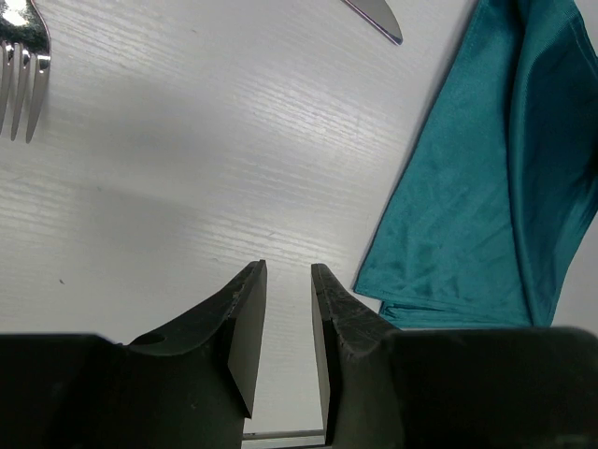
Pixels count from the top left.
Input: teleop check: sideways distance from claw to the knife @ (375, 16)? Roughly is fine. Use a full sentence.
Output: To be in line with the knife @ (375, 16), the fingertips should slide 0.05 m right.
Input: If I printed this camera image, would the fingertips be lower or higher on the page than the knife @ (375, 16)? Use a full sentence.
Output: In the camera image, the fingertips appear lower than the knife @ (375, 16).
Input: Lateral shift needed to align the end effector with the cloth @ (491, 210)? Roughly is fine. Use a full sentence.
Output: The lateral offset of the cloth @ (491, 210) from the gripper fingertips is 0.17 m right.
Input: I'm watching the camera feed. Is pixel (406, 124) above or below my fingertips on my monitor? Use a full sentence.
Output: In the photo, pixel (406, 124) is above the fingertips.
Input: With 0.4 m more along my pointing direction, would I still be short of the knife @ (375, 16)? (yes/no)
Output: No
